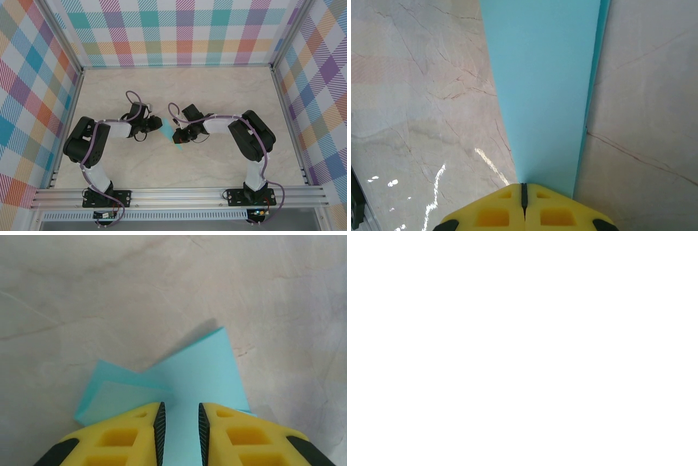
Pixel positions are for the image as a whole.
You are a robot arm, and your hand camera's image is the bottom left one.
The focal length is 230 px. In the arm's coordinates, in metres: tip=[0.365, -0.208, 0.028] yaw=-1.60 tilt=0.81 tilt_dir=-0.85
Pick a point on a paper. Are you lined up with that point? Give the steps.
Paper: at (194, 368)
Spot straight below the gripper: (169, 409)
Error right in the image ≈ 0.014 m
Error up in the image ≈ 0.017 m
Image right, in the arm's axes = (cos(yaw), sin(yaw)) = (cos(-1.60), sin(-1.60)) = (-0.029, -1.000)
Image up, in the arm's axes = (-sin(yaw), cos(yaw)) = (1.000, -0.029)
Move = error right × image right + error up × image up = 0.014 × (-0.029, -1.000) + 0.017 × (1.000, -0.029) = (0.017, -0.014) m
New position = tip + move = (0.365, -0.208) + (0.017, -0.014) = (0.382, -0.222) m
Length of the move = √(0.017² + (-0.014)²) = 0.022 m
Lined up (within 0.02 m)? 0.022 ≥ 0.02, so no
